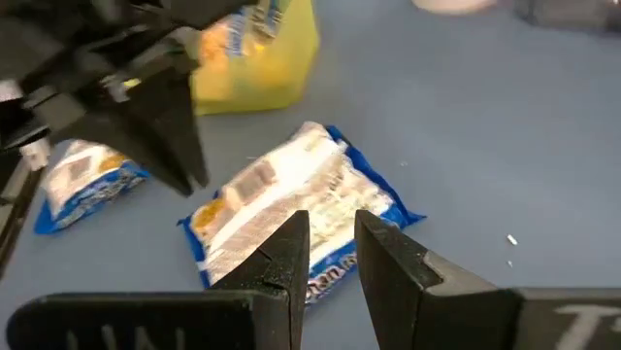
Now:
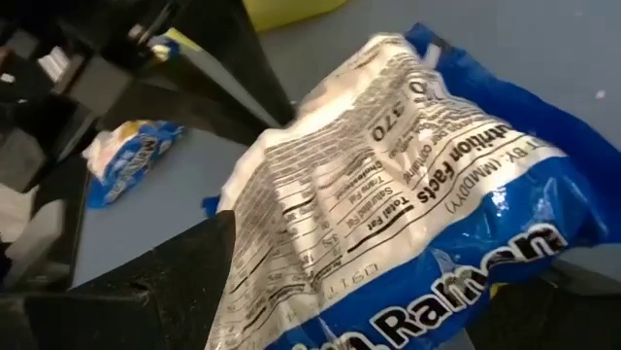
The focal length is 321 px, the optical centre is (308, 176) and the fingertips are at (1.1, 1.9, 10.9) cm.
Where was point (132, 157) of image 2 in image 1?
[105, 187]
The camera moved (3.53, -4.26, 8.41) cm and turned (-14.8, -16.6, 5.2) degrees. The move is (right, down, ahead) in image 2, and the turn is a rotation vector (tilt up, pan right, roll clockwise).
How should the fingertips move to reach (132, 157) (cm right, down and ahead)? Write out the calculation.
Match in image 1: (105, 187)
Lens distortion: small
Corrected for the turn = (105, 187) rotated by (14.8, 16.6, -5.2) degrees = (214, 119)
Parallax in x = 214 − 132 = 82 px
Pixels from centre = 214 − 308 = -94 px
Depth = (focal length × move right − pixels from centre × move ahead) / parallax = (321 × 3.53 − (-94) × 8.41) / 82 = (1133.13 − (-790.54)) / 82 = 1923.67 / 82 = 23.5 cm
Right of the camera = (x − centre x) × depth / focal length = (132 − 308) × 23.5 / 321 = -12.9 cm
Down from the camera = (y − centre y) × depth / focal length = (157 − 176) × 23.5 / 321 = -1.4 cm
Offset = (right, down, depth) − fingertips = (-12.9, -1.4, 23.5) − (1.1, 1.9, 10.9) = (-14.0, -3.3, 12.6) cm
Between the fingers? no
